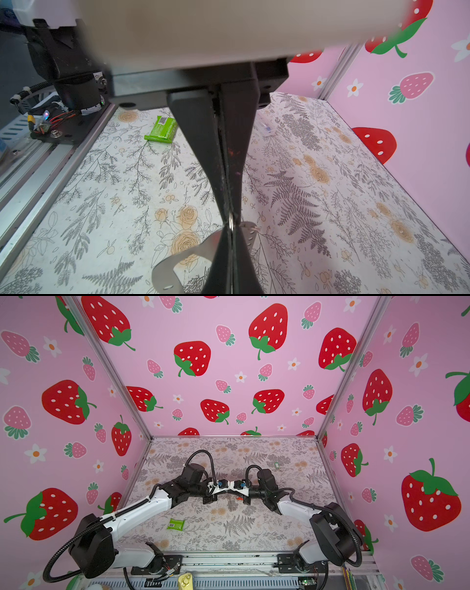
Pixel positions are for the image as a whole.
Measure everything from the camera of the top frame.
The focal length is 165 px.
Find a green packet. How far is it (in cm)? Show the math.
Position in the image: (161, 133)
Opposite edges: (153, 127), (174, 134)
Size in the image = √((174 − 153)² + (134 − 127)²) = 22 px
Physical size ≈ 4.7 cm
Distance = focal length × physical size ÷ size in the image = 165 × 4.7 ÷ 22 = 35.2 cm
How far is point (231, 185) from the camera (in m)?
0.095
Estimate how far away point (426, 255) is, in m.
0.302
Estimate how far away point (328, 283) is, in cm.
23.4
